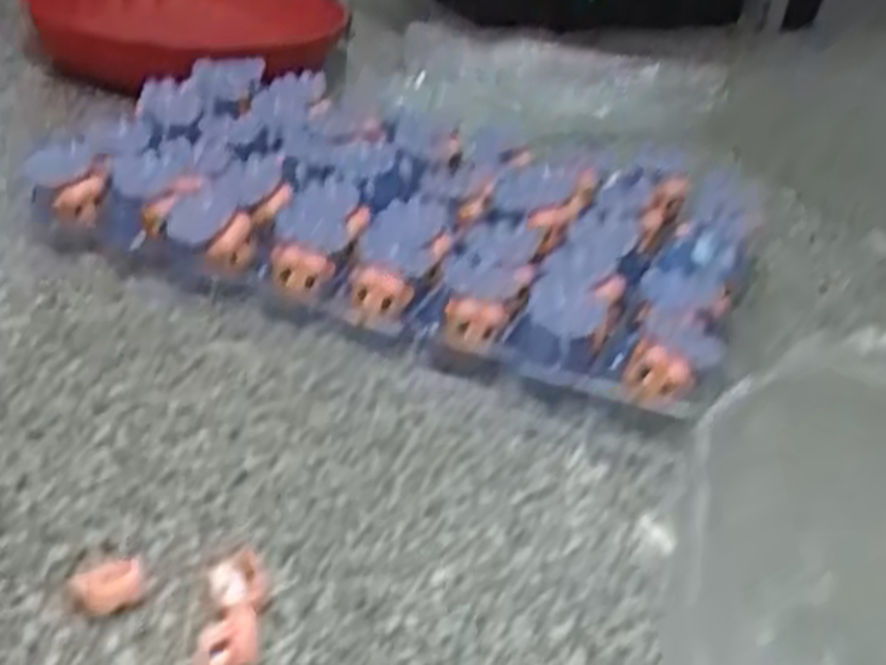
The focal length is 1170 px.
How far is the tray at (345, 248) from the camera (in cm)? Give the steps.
Opposite edges: (27, 157), (726, 345)
Physical span ≈ 42.2 cm
Span in pixels = √((726 − 27)² + (345 − 157)²) = 724 px
Distance from the camera = focal length × physical span ÷ span in pixels = 1170 × 42.2 ÷ 724 = 68.2 cm
